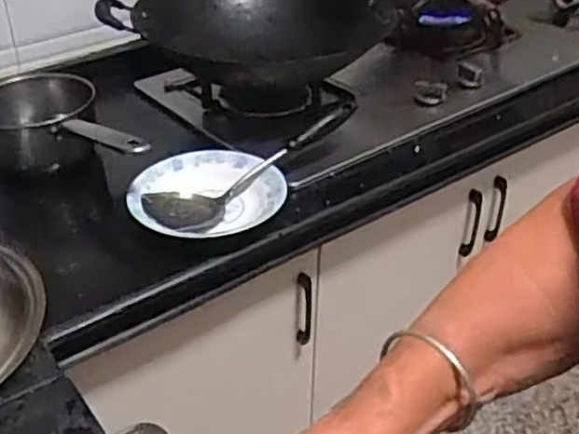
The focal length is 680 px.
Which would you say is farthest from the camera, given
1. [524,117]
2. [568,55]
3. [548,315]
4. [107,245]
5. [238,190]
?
[568,55]

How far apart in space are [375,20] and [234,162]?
0.35m

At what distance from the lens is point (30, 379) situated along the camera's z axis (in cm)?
61.7

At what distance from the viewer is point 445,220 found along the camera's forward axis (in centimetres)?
108.1

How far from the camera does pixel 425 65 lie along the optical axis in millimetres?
1176

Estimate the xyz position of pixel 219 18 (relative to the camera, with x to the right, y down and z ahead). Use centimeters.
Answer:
(-12.0, -33.8, 113.6)

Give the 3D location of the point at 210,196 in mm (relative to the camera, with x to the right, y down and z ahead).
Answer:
(-102, -26, 857)

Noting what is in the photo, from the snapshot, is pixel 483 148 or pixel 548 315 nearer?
pixel 548 315

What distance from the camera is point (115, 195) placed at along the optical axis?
0.95 meters

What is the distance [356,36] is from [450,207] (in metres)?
0.30

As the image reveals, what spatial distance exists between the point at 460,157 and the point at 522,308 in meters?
0.62

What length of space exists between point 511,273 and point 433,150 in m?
0.60

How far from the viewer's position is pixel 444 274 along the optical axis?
1.15 m

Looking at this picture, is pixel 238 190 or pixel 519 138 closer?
pixel 238 190

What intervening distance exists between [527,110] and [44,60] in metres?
0.79

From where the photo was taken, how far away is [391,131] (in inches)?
40.00

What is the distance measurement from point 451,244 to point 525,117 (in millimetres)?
223

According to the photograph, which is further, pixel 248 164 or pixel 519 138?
pixel 519 138

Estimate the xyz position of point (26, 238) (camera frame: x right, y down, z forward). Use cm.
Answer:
(-36.7, 3.1, 91.0)

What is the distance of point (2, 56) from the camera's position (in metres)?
1.07

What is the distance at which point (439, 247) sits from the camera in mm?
1110

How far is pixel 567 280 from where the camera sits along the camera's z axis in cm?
40.1

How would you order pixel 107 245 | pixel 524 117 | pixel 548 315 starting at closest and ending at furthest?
pixel 548 315 < pixel 107 245 < pixel 524 117
